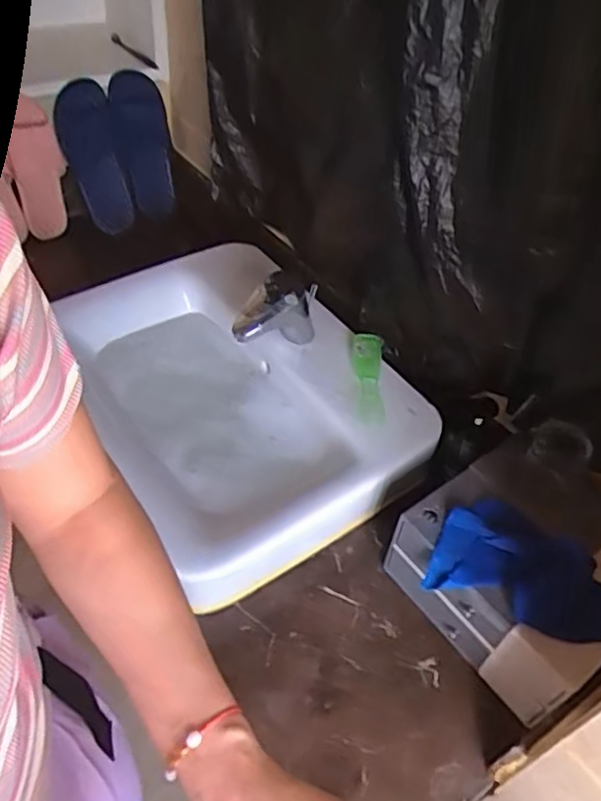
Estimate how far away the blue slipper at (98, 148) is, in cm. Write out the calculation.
Edges: (75, 79), (114, 235)
Physical size across the view ≈ 31.9 cm
Apparent size = √((114 − 75)² + (235 − 79)²) = 161 px
Focal length ≈ 640 px
Distance = focal length × physical size ÷ apparent size = 640 × 31.9 ÷ 161 = 126.8 cm
